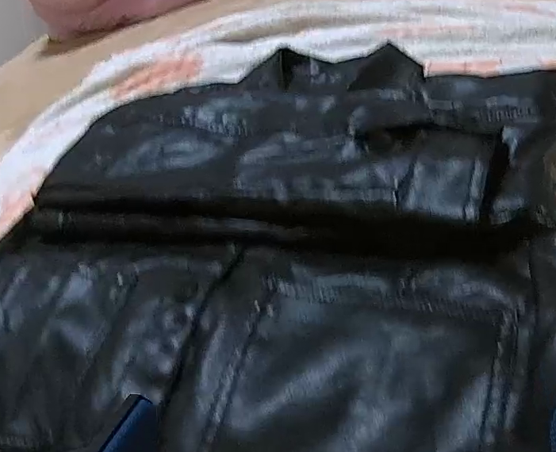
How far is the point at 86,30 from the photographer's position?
3.961 ft

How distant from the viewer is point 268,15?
73.0 centimetres

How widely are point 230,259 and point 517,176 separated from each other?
184 mm

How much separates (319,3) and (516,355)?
0.675 metres

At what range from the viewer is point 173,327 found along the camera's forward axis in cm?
26.7

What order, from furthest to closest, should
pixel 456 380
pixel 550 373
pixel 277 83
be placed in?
pixel 277 83, pixel 456 380, pixel 550 373

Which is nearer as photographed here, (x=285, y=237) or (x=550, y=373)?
(x=550, y=373)

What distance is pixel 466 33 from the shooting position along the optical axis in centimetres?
52.1

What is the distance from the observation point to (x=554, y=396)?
16.7 centimetres

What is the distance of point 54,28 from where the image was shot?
1249 millimetres

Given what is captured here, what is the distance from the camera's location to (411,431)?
0.189m

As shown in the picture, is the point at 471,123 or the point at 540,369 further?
the point at 471,123

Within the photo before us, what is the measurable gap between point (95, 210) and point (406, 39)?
406mm

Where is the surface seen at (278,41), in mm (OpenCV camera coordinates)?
(-6, -252, 635)

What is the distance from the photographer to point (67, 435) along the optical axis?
0.780ft

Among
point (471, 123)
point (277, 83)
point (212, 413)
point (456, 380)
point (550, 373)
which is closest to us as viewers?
point (550, 373)

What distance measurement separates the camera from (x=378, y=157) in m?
0.297

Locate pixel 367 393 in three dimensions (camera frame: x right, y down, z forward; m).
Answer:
(0.040, 0.076, 0.209)

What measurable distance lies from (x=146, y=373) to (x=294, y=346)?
0.084 m

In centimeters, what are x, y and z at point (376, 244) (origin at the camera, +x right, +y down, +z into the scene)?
(5.7, 1.1, 27.8)

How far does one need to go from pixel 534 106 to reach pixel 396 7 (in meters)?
0.410

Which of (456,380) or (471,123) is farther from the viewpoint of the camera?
(471,123)

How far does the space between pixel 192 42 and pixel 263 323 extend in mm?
565
